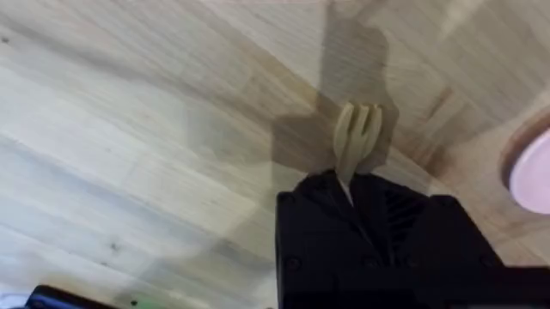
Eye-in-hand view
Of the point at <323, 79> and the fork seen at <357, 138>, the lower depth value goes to the point at <323, 79>.
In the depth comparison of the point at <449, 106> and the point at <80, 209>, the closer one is the point at <449, 106>.
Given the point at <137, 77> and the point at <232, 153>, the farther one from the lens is the point at <232, 153>.
